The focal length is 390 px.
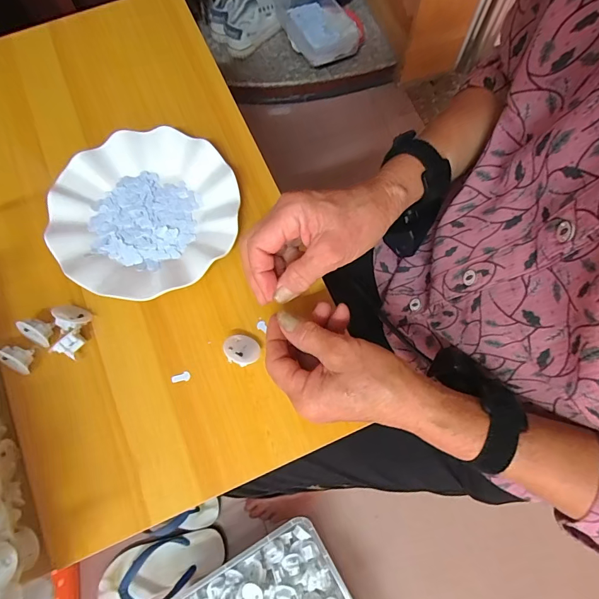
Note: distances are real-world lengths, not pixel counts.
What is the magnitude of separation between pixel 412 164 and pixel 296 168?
2.490ft

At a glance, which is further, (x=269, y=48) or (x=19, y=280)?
(x=269, y=48)

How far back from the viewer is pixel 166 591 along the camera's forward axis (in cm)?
71.5

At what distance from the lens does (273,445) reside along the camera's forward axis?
337 mm

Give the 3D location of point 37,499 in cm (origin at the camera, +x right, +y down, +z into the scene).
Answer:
(-22.0, 16.8, 32.6)

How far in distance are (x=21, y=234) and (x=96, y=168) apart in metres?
0.104

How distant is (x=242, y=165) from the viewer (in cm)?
42.0

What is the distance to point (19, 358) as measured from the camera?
345mm

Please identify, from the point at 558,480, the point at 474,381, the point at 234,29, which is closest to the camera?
the point at 558,480

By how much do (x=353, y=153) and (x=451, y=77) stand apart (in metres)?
0.370

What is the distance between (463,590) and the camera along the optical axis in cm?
73.8

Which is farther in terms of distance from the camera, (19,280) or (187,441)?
(19,280)

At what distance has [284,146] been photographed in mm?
1057

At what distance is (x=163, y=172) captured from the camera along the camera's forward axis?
417 mm

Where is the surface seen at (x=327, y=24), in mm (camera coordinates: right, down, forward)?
(76, -742, 1049)

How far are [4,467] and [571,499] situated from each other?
42.6 centimetres

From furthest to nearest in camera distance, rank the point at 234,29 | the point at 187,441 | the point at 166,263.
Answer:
the point at 234,29 > the point at 166,263 > the point at 187,441

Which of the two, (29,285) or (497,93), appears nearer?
(497,93)

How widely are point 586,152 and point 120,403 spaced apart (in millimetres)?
392

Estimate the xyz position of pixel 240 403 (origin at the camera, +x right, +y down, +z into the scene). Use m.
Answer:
(-0.053, 0.093, 0.348)

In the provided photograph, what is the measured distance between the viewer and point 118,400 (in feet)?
1.149

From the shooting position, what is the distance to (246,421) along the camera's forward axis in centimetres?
34.4

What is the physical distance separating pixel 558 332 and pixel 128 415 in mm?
347
